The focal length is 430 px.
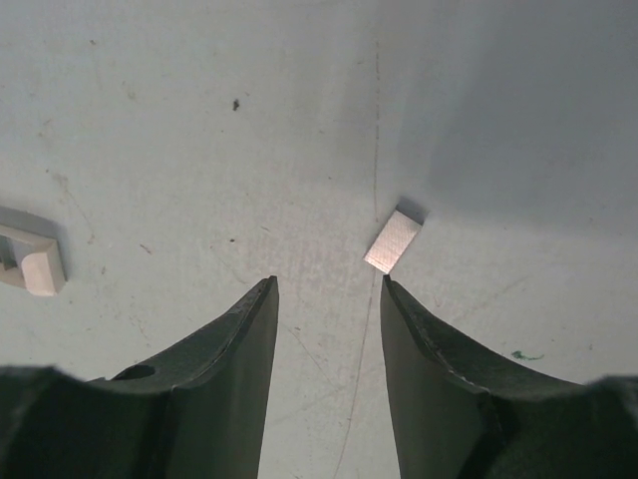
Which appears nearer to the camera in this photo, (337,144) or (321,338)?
(337,144)

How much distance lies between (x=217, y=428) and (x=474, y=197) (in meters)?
0.124

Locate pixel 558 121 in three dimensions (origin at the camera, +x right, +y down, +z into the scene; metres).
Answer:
(0.079, -0.039, 0.138)

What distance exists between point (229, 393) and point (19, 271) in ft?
0.820

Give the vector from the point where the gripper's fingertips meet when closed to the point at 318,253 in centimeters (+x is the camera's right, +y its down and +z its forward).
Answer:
(-0.3, -1.1, 4.1)

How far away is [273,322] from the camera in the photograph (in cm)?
13.7

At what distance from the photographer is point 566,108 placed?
0.447ft

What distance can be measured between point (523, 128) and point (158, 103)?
0.147 m

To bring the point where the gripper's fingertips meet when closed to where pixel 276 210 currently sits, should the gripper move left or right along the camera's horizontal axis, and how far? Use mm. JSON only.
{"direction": "left", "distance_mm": 22}

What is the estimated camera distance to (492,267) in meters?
0.166

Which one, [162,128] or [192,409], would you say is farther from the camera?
[162,128]

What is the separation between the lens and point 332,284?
19.5 cm

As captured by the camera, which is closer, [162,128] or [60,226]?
[162,128]

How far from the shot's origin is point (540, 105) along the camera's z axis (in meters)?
0.139

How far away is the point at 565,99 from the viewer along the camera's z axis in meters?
0.135

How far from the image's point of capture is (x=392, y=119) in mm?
157

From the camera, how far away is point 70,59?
19.4cm

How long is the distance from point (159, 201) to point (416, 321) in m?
0.151

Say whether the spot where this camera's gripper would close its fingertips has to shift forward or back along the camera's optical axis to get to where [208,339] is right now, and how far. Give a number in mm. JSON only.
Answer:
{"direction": "back", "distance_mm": 58}

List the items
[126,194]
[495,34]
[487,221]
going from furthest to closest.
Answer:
[126,194] > [487,221] > [495,34]

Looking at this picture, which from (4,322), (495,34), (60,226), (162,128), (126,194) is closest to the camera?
(495,34)

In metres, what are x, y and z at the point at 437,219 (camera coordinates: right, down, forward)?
(0.046, -0.008, 0.166)

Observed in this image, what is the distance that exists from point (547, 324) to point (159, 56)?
0.191m

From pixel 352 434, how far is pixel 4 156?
0.781 feet

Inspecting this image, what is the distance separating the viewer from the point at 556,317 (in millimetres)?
165

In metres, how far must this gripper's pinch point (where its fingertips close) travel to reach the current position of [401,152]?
0.058

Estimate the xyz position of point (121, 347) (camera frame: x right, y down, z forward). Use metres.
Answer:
(-0.120, 0.066, 0.265)
